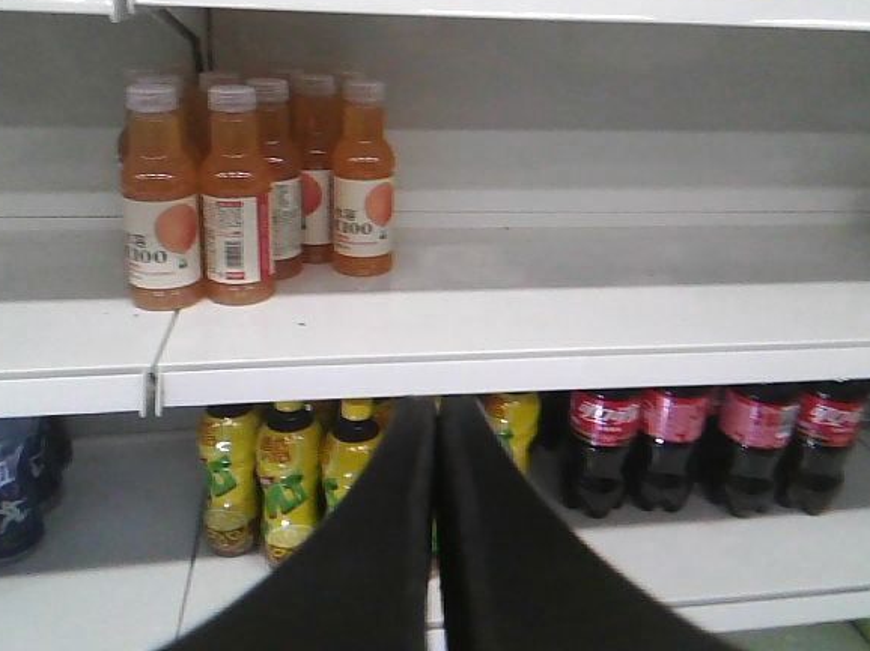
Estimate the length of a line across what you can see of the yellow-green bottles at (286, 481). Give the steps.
Physical size ≈ 5.8 cm
Opposite edges: (261, 481), (319, 481)
Apparent size = 319 − 261 = 58 px
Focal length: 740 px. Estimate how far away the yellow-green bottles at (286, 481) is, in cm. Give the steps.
Distance from the camera = focal length × physical size ÷ apparent size = 740 × 5.8 ÷ 58 = 74.0 cm
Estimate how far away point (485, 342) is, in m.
0.654
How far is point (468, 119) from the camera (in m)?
0.903
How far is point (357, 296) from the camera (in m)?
0.728
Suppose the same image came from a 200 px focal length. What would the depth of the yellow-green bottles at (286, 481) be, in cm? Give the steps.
Distance from the camera = focal length × physical size ÷ apparent size = 200 × 5.8 ÷ 58 = 20.0 cm
